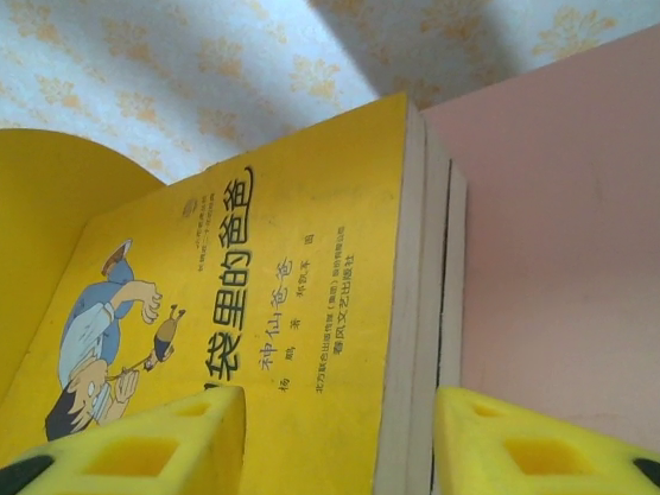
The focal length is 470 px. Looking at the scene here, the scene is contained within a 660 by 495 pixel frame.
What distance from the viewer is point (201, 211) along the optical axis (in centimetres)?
19.0

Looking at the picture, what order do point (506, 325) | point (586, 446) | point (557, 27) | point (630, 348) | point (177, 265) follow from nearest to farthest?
point (586, 446) < point (630, 348) < point (506, 325) < point (177, 265) < point (557, 27)

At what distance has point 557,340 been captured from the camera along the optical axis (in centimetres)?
13.0

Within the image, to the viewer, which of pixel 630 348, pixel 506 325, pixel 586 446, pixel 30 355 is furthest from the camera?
pixel 30 355

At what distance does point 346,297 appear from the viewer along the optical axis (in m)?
0.13

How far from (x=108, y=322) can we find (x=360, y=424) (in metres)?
0.14

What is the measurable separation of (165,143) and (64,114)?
0.410ft

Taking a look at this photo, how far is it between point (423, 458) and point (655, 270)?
81 mm

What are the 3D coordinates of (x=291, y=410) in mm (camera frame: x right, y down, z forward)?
(-10, 42, 122)

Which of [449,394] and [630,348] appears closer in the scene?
[449,394]

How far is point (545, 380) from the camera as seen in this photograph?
127mm

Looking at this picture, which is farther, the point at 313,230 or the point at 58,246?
the point at 58,246

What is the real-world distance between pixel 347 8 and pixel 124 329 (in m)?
0.31

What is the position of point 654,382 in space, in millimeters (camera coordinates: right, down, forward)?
(79, 33, 112)

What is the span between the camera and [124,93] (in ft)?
1.67

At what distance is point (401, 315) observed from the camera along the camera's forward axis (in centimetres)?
12.0

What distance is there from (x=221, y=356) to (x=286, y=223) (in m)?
0.05

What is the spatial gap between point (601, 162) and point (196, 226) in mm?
150

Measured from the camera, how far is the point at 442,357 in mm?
134

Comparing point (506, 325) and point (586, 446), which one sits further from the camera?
point (506, 325)

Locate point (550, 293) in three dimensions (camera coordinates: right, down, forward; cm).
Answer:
(6.6, 1.4, 13.8)

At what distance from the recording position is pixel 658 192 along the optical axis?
0.439 feet

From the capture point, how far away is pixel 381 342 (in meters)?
0.11
